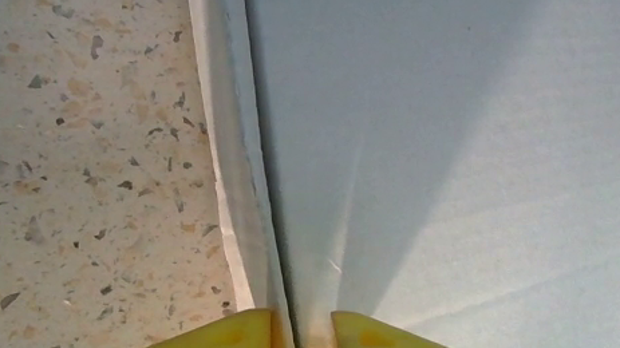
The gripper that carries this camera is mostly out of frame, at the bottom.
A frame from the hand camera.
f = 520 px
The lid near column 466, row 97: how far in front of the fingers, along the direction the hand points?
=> approximately 0.040 m
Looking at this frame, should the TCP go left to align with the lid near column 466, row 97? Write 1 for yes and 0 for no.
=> 0
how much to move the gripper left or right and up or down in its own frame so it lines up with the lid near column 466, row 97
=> 0.036 m to the right; 0.031 m up
